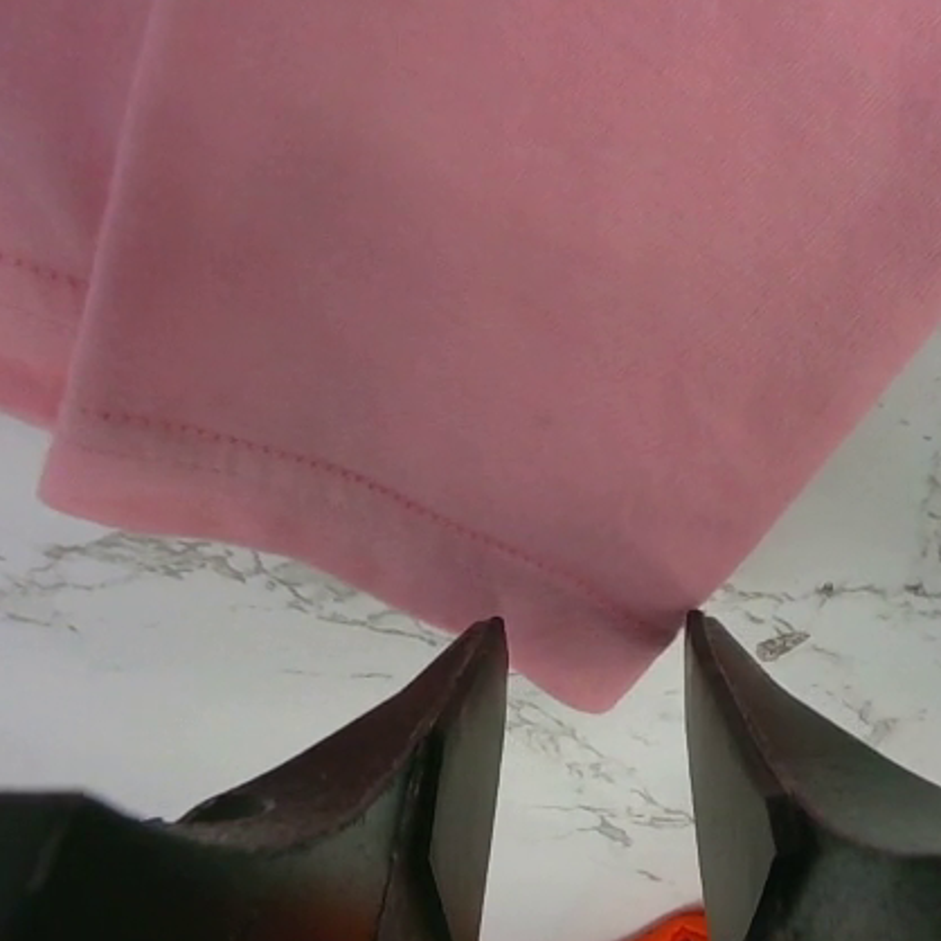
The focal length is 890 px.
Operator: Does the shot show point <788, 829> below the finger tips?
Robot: Yes.
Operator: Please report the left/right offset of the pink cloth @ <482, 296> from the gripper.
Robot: Left by 1.5 cm.
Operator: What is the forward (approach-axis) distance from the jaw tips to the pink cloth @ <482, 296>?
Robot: Approx. 2.1 cm.
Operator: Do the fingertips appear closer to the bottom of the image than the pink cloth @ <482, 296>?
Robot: Yes.
